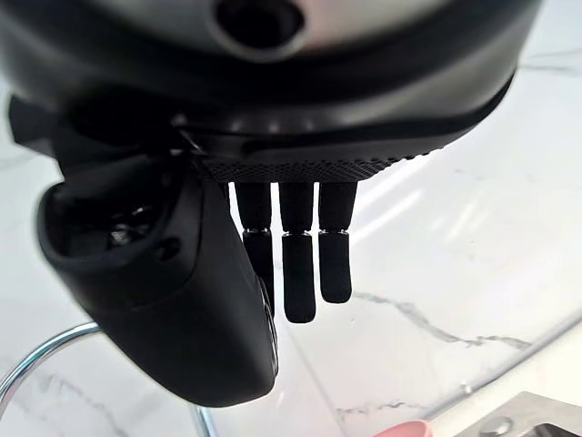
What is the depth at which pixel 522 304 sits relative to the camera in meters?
0.365

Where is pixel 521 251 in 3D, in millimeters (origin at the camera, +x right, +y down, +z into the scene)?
(322, 32, 379)

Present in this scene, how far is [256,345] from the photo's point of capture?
72mm

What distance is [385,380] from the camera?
0.397 m

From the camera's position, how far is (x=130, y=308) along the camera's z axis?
1.98 inches

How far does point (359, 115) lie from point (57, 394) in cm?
56.1

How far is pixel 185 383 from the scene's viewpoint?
0.212ft

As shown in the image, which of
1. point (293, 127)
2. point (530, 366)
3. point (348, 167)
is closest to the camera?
point (293, 127)

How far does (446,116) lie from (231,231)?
54 mm

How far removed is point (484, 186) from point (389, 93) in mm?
458

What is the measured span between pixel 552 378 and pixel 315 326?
0.993ft

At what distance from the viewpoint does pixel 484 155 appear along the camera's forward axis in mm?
425

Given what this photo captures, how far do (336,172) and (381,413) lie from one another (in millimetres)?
426

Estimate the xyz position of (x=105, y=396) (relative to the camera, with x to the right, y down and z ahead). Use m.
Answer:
(-0.266, 0.243, 0.396)

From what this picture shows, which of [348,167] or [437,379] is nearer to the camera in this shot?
[348,167]

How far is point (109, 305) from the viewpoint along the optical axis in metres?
0.049

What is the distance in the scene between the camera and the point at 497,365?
359 mm

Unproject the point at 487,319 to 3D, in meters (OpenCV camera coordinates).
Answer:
(0.271, 0.124, 0.374)

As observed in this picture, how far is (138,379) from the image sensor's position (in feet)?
1.306

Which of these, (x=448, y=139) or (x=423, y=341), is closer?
(x=448, y=139)

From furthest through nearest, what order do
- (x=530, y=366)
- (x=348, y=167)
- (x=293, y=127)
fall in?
1. (x=530, y=366)
2. (x=348, y=167)
3. (x=293, y=127)

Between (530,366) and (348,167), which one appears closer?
(348,167)

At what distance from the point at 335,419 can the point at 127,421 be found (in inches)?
11.67
